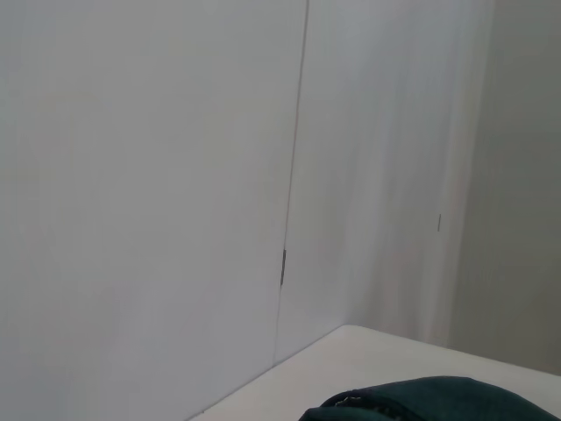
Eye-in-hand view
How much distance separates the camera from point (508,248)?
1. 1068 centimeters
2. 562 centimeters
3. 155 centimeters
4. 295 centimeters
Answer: 3
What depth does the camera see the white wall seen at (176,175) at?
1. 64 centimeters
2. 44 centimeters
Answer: 2
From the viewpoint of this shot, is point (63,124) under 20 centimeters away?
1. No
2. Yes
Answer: 1
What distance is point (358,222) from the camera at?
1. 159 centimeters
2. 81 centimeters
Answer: 2
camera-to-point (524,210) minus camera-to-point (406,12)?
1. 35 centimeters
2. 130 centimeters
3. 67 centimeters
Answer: 3
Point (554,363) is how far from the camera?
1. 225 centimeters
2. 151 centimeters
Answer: 2
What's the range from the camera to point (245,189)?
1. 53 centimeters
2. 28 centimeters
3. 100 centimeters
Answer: 1
